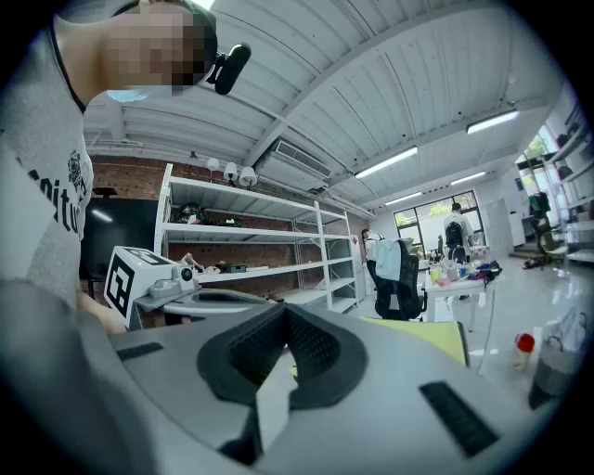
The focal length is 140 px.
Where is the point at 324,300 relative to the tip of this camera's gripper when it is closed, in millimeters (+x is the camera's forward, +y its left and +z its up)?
(2483, -696, -1192)

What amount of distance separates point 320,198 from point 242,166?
1863mm

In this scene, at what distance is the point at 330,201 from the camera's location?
334.9 cm

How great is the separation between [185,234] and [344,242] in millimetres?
2770

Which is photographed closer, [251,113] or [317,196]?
[251,113]

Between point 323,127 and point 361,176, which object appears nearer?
point 323,127

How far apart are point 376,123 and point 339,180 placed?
56.24 inches

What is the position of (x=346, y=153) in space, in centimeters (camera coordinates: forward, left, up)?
(224.3, -104.9, 154.1)

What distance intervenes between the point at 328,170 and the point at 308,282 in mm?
2132

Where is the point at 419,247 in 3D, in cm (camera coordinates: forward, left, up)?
(385.2, -451.5, -34.7)

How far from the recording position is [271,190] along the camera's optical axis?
8.162 ft

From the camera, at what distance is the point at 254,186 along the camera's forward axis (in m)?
2.26

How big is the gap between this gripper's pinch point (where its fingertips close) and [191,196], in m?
1.61

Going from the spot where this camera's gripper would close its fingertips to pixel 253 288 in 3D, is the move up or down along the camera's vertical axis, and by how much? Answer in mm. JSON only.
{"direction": "down", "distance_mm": 672}

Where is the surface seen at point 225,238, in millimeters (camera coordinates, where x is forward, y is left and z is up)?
(1631, 790, -19)

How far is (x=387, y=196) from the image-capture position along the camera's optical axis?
3.88 m

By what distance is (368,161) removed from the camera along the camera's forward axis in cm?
238.3

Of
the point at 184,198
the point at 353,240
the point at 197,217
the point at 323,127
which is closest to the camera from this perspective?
the point at 197,217

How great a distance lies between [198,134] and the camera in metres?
1.43

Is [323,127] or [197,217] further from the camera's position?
[323,127]

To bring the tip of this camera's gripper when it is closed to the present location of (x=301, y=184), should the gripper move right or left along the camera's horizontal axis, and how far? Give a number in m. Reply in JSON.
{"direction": "right", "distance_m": 0.234}

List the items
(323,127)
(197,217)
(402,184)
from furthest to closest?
1. (402,184)
2. (323,127)
3. (197,217)

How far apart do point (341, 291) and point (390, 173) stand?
306.4cm

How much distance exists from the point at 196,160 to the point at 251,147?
102.6 centimetres

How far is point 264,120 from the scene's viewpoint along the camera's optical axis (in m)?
1.48

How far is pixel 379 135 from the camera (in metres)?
1.77

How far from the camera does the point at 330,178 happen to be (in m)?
3.05
